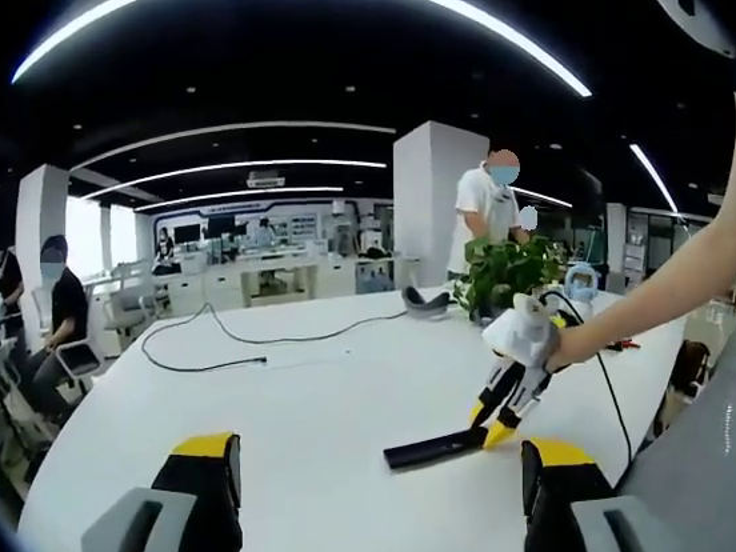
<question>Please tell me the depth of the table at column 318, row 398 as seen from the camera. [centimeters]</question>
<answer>roughly 46.2 centimeters</answer>
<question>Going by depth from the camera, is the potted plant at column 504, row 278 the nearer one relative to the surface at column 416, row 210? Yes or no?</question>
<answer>yes</answer>
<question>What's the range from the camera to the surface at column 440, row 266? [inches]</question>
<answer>roughly 120.5 inches</answer>
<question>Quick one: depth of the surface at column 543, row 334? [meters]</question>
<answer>roughly 0.258 meters</answer>
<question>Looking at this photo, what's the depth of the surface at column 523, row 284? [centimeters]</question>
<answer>roughly 73.0 centimeters</answer>
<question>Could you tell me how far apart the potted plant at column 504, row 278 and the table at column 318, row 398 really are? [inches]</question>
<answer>roughly 24.2 inches</answer>
